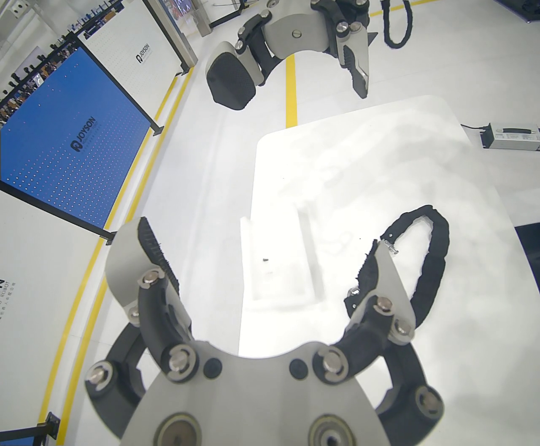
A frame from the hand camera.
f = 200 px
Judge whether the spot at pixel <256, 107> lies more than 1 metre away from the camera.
yep
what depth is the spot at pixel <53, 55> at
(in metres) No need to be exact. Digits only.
1.5
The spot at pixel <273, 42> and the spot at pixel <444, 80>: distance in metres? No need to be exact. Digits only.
2.0
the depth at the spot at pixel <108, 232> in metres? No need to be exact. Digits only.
1.9
